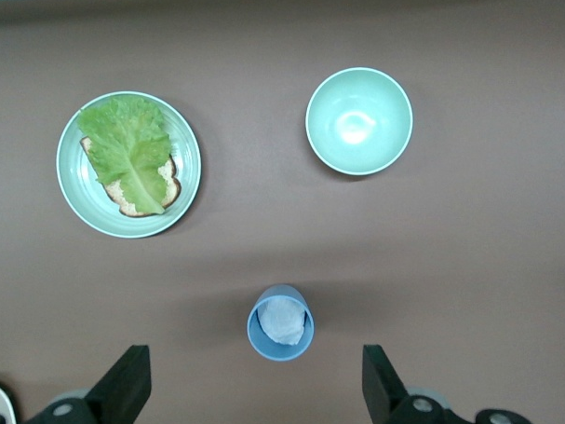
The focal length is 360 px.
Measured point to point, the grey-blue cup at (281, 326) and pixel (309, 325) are 3.8 centimetres apart.
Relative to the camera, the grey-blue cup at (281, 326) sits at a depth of 47.0 centimetres.
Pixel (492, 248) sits 51.8 centimetres from the camera.
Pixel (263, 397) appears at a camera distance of 53.2 centimetres.
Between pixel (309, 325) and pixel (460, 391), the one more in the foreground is pixel (309, 325).
